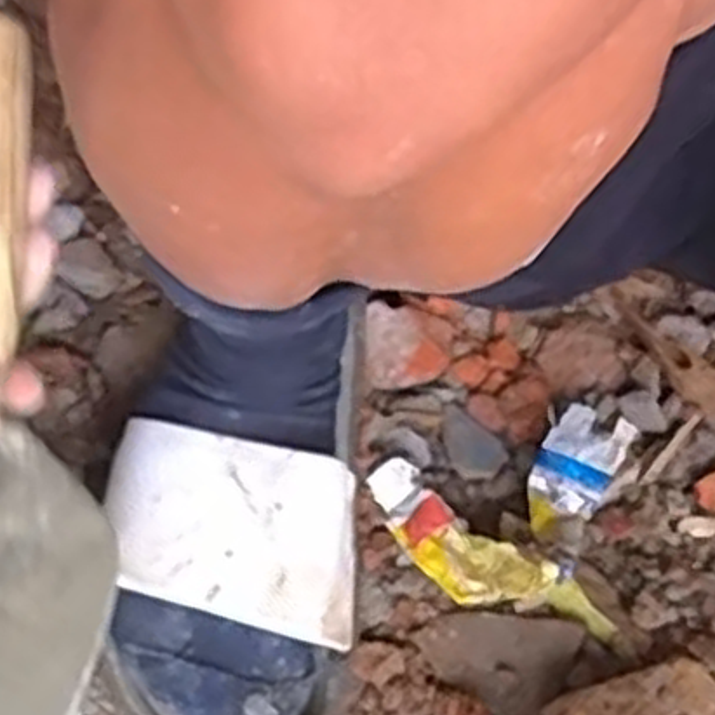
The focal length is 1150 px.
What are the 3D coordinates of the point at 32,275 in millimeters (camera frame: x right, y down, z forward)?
(-111, -28, 390)

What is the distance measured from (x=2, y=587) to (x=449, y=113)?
287 millimetres

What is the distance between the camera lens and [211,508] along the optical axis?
458 mm

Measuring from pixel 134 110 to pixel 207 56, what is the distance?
44 millimetres

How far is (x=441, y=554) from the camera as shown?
1.688ft

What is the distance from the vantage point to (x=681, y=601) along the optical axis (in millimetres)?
524

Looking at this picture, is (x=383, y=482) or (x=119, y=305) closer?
(x=383, y=482)

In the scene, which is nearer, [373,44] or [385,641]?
[373,44]

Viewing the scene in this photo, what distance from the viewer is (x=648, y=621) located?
0.510 metres

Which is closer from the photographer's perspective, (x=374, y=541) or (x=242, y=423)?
(x=242, y=423)

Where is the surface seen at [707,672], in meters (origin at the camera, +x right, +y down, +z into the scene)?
(0.149, 0.135, 0.493)

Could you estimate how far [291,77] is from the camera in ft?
0.578

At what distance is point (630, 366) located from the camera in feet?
1.964

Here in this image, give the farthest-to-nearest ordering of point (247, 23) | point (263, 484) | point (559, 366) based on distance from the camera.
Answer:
point (559, 366) > point (263, 484) > point (247, 23)

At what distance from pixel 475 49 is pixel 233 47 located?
0.036m

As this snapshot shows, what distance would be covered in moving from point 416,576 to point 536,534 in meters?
0.058

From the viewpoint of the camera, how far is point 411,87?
179 millimetres

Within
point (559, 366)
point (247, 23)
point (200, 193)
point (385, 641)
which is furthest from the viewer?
point (559, 366)

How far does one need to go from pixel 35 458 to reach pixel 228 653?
11.2 centimetres

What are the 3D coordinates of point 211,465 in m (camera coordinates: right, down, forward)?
(-0.059, 0.043, 0.459)

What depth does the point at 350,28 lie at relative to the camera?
0.170 metres

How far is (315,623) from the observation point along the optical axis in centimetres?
46.2

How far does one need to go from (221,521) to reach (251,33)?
0.307 meters
